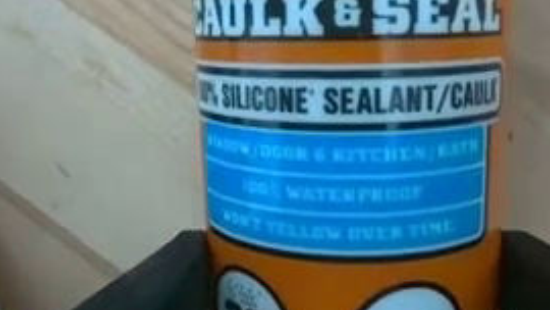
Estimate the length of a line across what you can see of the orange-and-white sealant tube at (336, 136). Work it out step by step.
True size ~ 4.3 cm
Endpoints: (202, 136), (508, 136)
Size in the image = 508 - 202 = 306 px
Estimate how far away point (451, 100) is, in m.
0.083
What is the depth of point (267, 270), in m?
0.088
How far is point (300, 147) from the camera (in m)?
0.083
